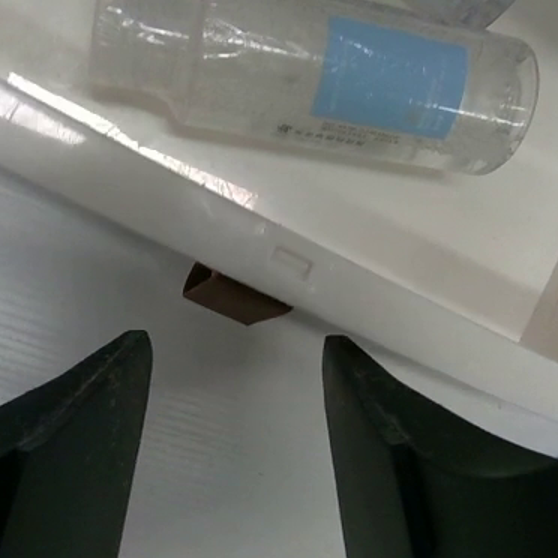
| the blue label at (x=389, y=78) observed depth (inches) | 5.9 |
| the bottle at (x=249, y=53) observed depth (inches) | 5.7 |
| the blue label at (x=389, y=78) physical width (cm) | 2.4 |
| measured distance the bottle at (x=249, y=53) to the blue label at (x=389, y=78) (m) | 0.036 |
